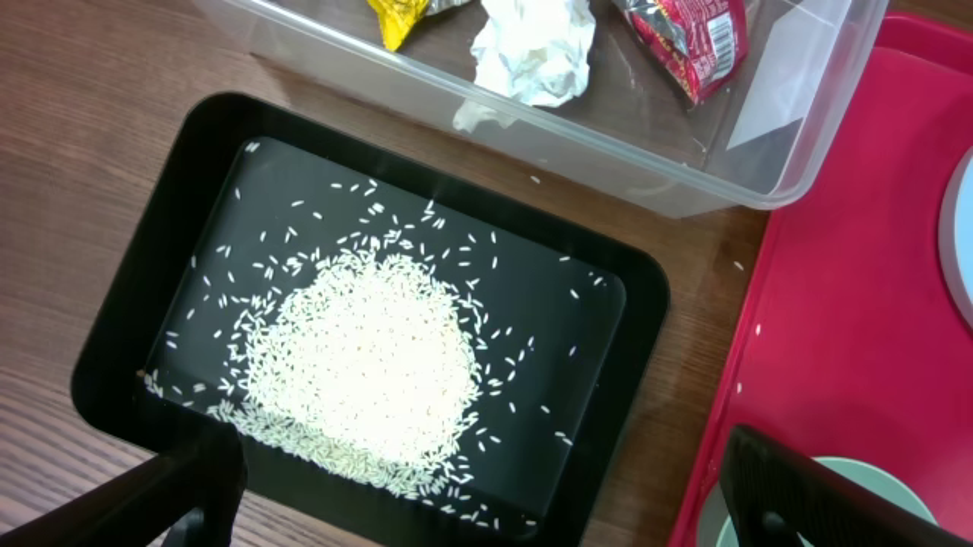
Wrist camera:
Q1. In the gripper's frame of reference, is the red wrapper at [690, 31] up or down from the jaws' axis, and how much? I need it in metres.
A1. Up by 0.074 metres.

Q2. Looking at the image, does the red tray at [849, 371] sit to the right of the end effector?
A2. Yes.

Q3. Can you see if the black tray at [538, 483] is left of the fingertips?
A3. No.

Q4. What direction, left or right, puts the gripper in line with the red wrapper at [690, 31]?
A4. Right.

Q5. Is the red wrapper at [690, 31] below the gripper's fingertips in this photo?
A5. No.

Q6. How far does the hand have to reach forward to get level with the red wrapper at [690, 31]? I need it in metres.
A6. 0.212 metres.

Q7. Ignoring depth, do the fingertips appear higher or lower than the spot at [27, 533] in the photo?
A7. Higher.

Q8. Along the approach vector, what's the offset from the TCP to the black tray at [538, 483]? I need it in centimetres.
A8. 13.1 centimetres.

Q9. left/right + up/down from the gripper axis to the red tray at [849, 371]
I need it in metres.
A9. Right by 0.217 metres, then down by 0.108 metres.

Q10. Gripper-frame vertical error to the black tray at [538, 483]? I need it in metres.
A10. Down by 0.161 metres.

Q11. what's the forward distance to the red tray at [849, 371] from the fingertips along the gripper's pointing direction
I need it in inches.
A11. 6.6 inches.

